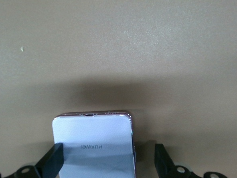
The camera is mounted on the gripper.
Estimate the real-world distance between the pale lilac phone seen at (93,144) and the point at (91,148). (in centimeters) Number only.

0.4

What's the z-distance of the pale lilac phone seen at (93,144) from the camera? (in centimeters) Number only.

14.2

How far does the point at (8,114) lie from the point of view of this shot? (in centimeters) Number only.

15.7

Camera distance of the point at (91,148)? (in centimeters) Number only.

14.2

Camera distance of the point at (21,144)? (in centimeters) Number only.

16.1

